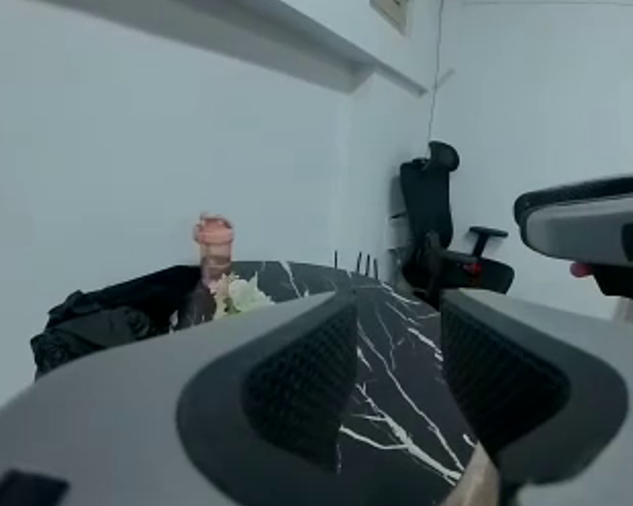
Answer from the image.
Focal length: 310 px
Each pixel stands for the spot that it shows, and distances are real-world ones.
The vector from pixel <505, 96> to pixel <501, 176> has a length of 0.49 meters.
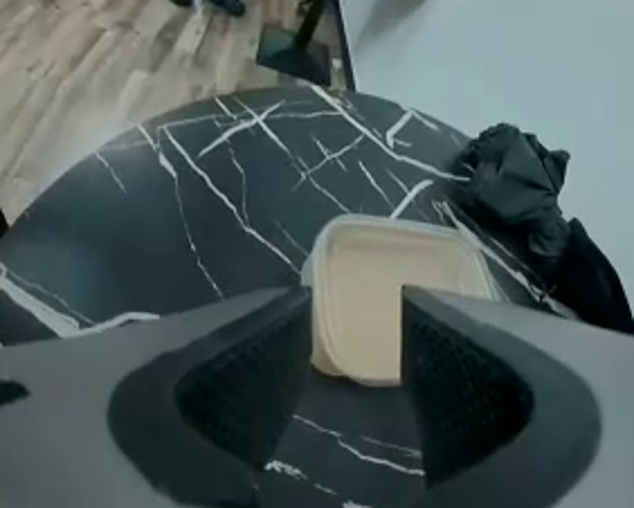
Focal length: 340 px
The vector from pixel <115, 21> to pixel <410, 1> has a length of 1.34 meters.
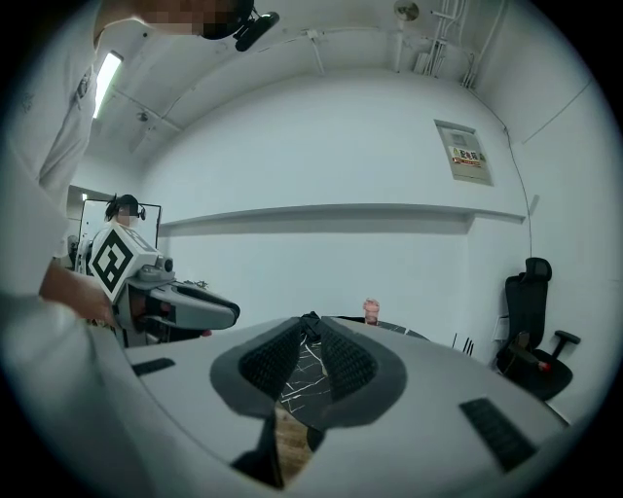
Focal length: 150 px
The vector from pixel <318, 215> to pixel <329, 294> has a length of 0.57 meters.
